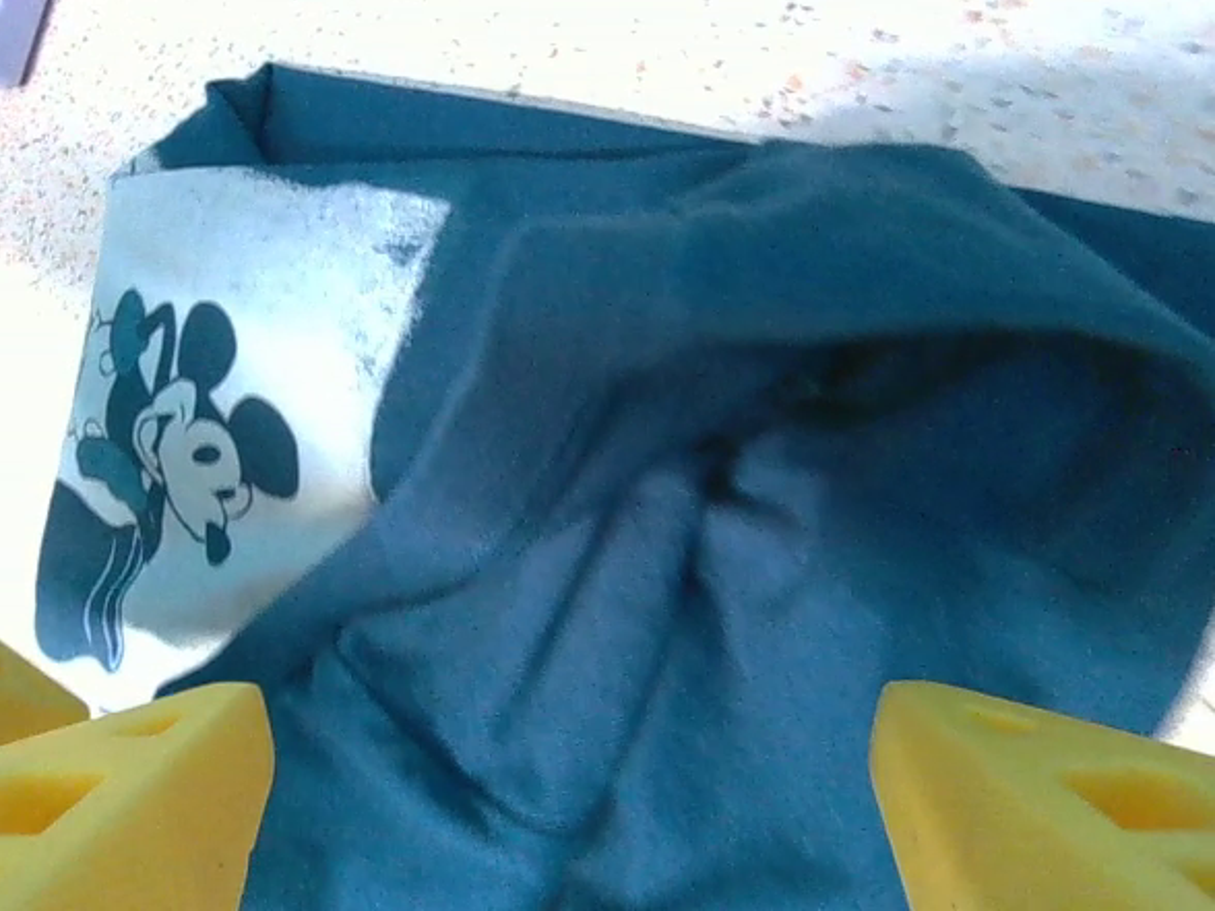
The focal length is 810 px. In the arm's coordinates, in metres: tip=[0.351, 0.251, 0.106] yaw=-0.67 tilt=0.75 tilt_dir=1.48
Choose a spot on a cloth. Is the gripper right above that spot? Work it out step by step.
Cloth: at (757, 434)
Going straight down, the gripper lands at: (737, 650)
Gap right in the picture ≈ 0.007 m
Gap up in the picture ≈ 0.041 m
Picture right, in the arm's axes = (cos(yaw), sin(yaw)) = (cos(-0.67), sin(-0.67)) = (0.784, -0.621)
Picture up, in the arm's axes = (-sin(yaw), cos(yaw)) = (0.621, 0.784)
Move = gap right · picture right + gap up · picture up = 0.007 · (0.784, -0.621) + 0.041 · (0.621, 0.784) = (0.031, 0.028) m
Goal = tip + move = (0.351, 0.251) + (0.031, 0.028) = (0.382, 0.279) m
Length of the move = √(0.031² + 0.028²) = 0.042 m
Lined up (within 0.02 m)? 0.042 ≥ 0.02, so no
